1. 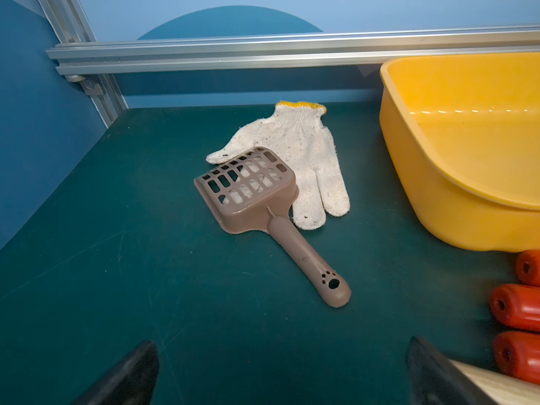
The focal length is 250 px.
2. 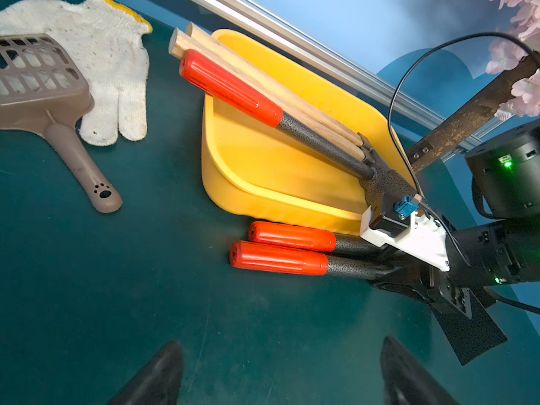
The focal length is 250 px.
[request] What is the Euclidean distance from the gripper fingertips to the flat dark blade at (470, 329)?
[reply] 27.1 cm
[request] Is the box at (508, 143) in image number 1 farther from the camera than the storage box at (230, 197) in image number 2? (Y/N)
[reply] Y
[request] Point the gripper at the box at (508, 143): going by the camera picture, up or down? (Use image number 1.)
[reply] up
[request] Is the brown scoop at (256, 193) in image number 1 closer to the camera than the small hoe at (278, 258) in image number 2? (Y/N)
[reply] Y
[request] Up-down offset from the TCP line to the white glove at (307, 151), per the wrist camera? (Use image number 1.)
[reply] up 0.5 cm
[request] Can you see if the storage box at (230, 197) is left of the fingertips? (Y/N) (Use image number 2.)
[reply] Y
